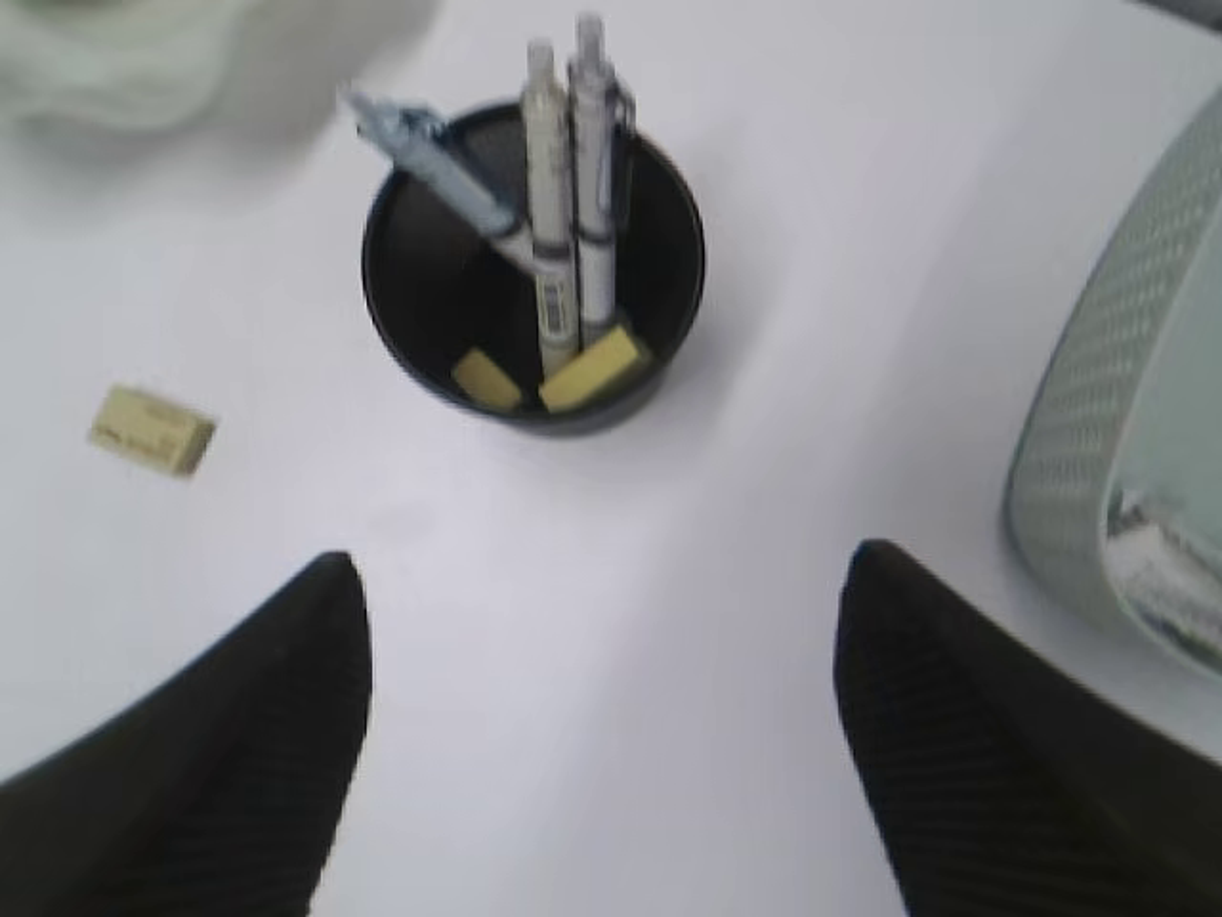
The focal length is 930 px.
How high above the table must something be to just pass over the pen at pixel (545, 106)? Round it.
About 12 cm
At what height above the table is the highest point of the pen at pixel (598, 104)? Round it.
About 12 cm
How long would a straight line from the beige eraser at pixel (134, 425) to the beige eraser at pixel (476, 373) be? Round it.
About 12 cm
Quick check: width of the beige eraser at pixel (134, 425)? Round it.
About 2 cm
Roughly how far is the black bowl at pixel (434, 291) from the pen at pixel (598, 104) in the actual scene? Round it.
About 8 cm
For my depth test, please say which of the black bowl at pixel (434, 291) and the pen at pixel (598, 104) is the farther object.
The black bowl
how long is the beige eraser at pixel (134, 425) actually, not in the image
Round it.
About 4 cm
